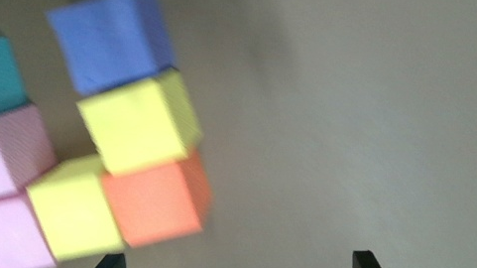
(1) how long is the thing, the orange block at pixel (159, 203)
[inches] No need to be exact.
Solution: approx. 3 in
